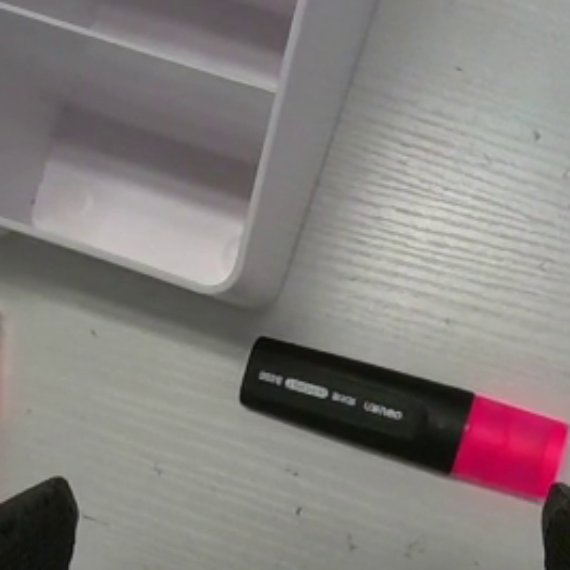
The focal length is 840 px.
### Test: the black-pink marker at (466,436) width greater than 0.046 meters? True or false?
false

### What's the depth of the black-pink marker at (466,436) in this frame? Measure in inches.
The camera is 10.3 inches from the black-pink marker at (466,436).

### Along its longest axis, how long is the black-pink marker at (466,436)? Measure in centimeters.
It's about 10.3 centimeters long.

